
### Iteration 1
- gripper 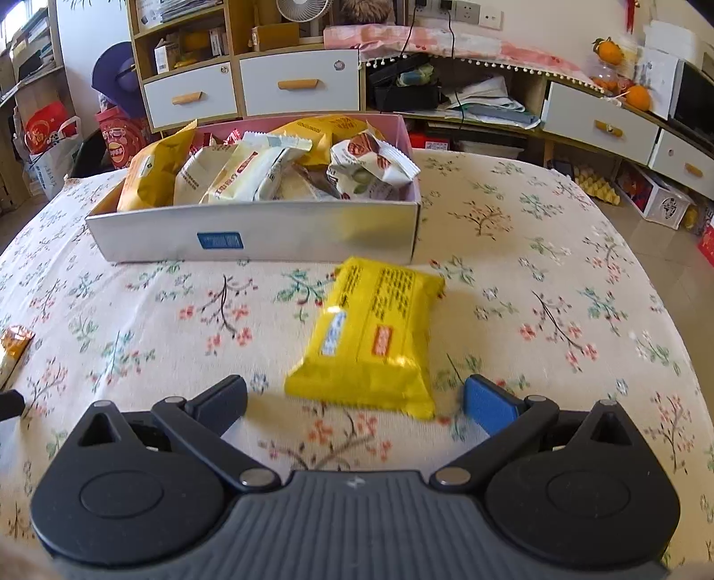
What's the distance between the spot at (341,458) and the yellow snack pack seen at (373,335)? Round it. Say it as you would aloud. five centimetres
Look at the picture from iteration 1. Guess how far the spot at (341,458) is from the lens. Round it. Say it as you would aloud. thirteen centimetres

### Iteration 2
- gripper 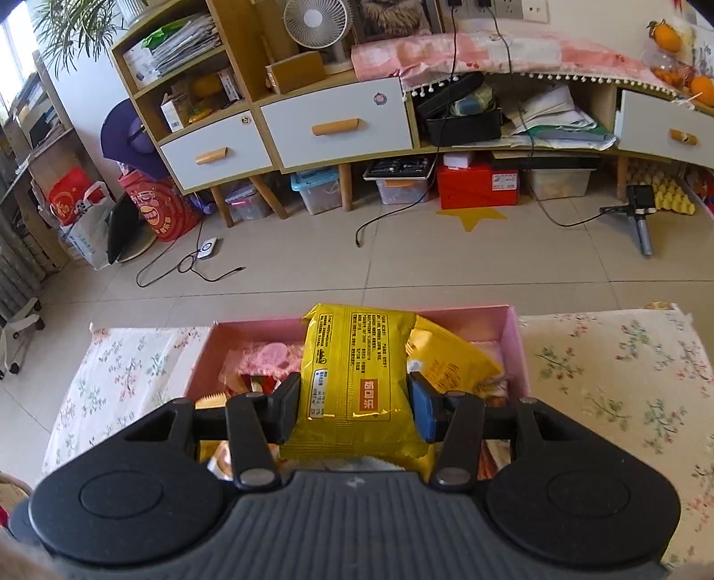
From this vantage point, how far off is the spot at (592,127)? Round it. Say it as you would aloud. fifty-eight centimetres
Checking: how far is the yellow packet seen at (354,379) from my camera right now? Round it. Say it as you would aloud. thirteen centimetres
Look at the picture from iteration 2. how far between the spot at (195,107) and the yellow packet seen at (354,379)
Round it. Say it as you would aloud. one hundred seven centimetres
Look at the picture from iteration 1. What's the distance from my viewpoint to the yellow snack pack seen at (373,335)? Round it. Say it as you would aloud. fourteen centimetres
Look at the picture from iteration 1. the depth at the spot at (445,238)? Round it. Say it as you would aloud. twenty-three centimetres
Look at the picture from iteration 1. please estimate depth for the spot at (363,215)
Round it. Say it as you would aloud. eighteen centimetres
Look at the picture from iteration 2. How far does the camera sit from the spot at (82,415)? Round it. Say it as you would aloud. thirty-one centimetres
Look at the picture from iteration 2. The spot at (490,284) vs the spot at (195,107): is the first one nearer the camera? yes
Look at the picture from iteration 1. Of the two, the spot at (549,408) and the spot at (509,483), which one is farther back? the spot at (549,408)
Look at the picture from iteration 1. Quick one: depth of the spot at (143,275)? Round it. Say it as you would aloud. twenty-one centimetres
